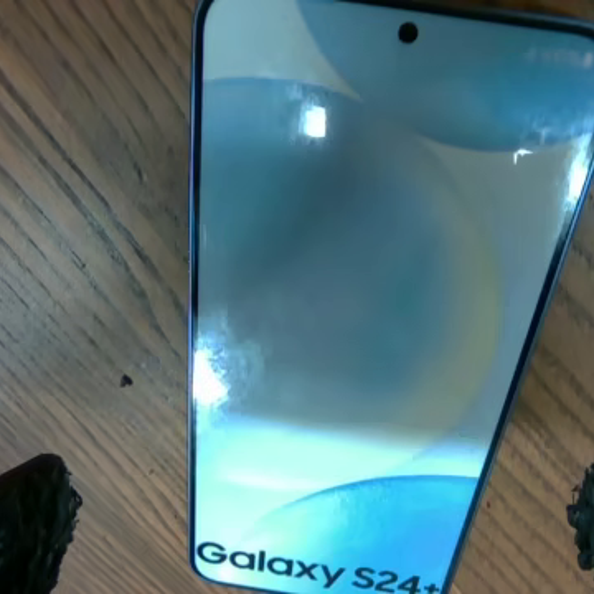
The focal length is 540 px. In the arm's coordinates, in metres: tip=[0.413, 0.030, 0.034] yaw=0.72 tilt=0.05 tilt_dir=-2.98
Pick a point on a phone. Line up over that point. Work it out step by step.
Phone: at (401, 122)
Where the gripper would land: (336, 390)
Gap right in the picture ≈ 0.010 m
Gap up in the picture ≈ 0.059 m
Picture right, in the arm's axes = (cos(yaw), sin(yaw)) = (cos(0.72), sin(0.72)) = (0.752, 0.659)
Picture up, in the arm's axes = (-sin(yaw), cos(yaw)) = (-0.659, 0.752)
Move = gap right × picture right + gap up × picture up = 0.010 × (0.752, 0.659) + 0.059 × (-0.659, 0.752) = (-0.031, 0.051) m
Target = tip + move = (0.413, 0.030) + (-0.031, 0.051) = (0.382, 0.081) m
Length of the move = √((-0.031)² + 0.051²) = 0.060 m
Lined up already (within 0.02 m)? 0.060 ≥ 0.02, so no
